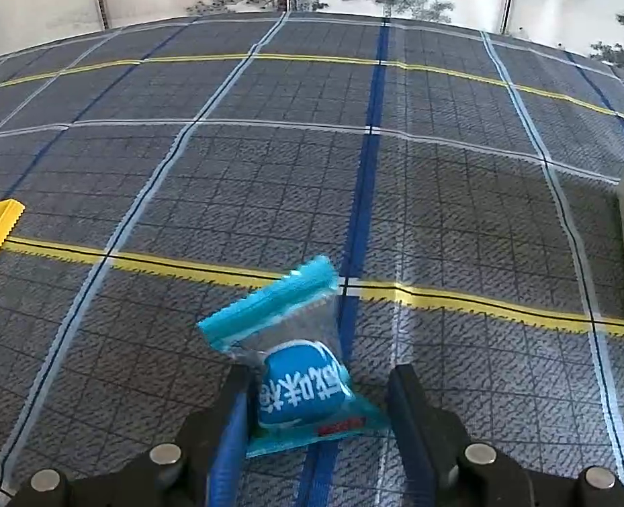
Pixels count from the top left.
Can you measure the spot at x=227, y=274 to the spot at x=84, y=335, in mm? Roughly is fine. Tell me briefly. -> 61 millimetres
Can you measure the spot at x=186, y=291 to the spot at x=462, y=111, in mm? Roughly is fine. Tell me briefly. -> 199 millimetres
Can you measure the spot at x=338, y=490 to the spot at x=186, y=158, in mm? Roughly is fine. Tell me briefly. -> 175 millimetres
How much distance separates the camera from the spot at x=186, y=158, in mm? Roughly is fine. Tell me briefly. -> 209 millimetres or so.
How far away does the spot at x=84, y=335 sit from the point where this was shot, in mm? Roughly is fine. Answer in a sentence. -> It's 138 millimetres away.
